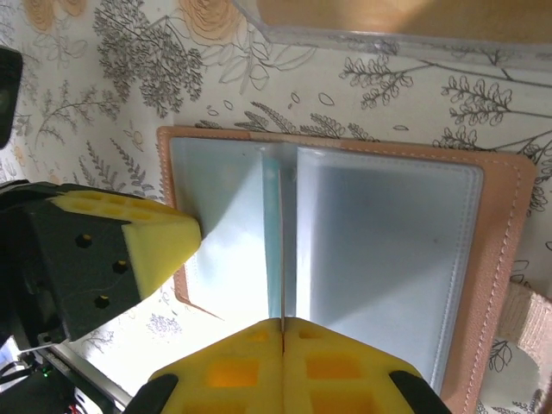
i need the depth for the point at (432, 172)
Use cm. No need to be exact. 11 centimetres.
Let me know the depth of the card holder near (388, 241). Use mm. 121 millimetres.
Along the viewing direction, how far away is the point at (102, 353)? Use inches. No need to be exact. 13 inches.
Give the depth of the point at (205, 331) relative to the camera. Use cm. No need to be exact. 21 centimetres.
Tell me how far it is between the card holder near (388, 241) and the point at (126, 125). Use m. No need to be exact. 0.16 metres.
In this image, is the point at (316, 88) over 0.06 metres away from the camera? Yes.
